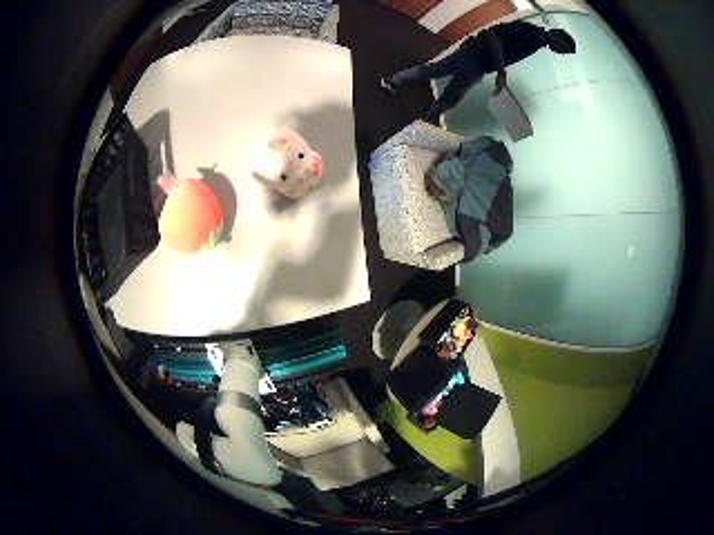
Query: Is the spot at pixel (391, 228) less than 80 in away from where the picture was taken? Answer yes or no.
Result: Yes.
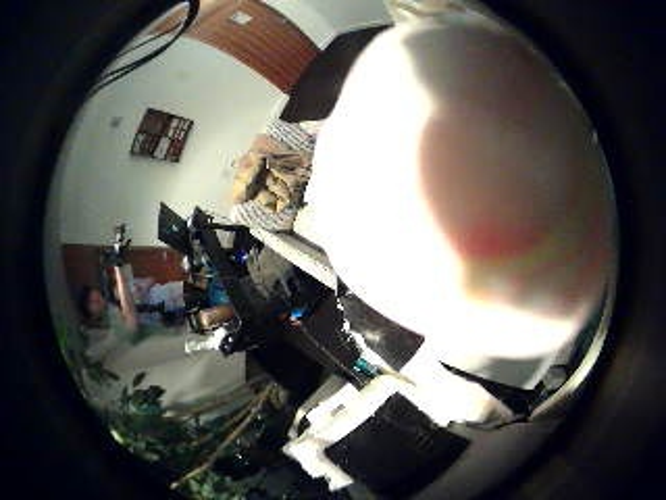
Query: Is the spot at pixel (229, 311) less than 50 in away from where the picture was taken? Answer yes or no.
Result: Yes.
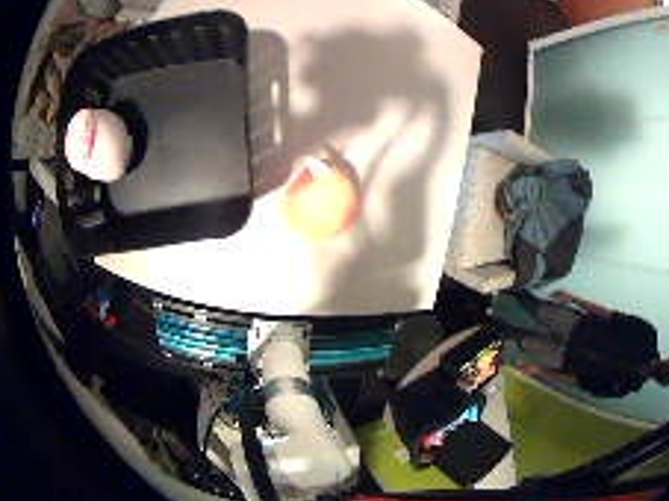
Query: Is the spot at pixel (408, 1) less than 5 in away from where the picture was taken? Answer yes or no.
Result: No.
